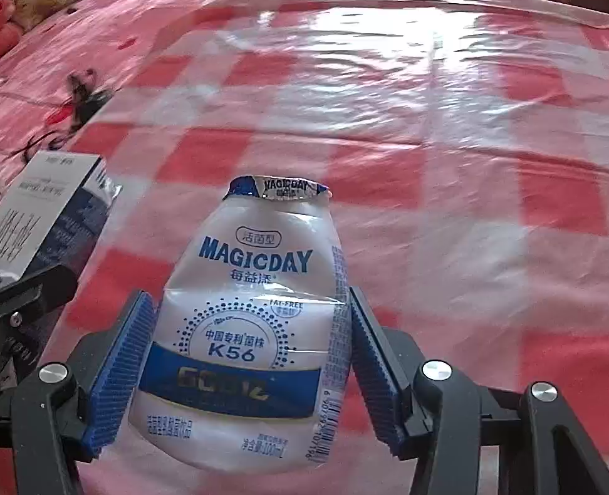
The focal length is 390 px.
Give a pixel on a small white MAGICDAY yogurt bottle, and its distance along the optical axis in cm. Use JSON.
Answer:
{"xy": [254, 324], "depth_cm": 10.2}

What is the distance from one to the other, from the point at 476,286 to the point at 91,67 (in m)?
0.862

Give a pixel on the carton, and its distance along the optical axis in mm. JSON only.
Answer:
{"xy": [35, 236], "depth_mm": 146}

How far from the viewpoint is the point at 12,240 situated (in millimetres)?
146

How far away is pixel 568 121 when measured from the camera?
20.9 cm

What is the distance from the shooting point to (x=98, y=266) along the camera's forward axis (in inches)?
8.12

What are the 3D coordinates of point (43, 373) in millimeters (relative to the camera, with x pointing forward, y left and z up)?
(69, 57, -31)

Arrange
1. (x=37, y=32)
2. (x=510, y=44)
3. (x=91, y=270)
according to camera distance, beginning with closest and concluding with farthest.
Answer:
(x=91, y=270)
(x=510, y=44)
(x=37, y=32)

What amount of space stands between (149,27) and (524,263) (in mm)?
919

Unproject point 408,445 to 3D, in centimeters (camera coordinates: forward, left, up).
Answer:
(7.0, -2.2, -4.1)

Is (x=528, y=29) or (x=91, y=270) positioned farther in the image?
(x=528, y=29)

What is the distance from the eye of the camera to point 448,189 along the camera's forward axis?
0.197 meters

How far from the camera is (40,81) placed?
0.739 meters

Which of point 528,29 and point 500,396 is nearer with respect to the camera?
point 500,396

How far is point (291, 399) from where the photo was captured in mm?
94

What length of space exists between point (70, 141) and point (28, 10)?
67.55 inches

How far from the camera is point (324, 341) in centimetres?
10.1

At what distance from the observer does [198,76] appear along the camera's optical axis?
12.26 inches

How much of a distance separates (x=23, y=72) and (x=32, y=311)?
117.2 centimetres
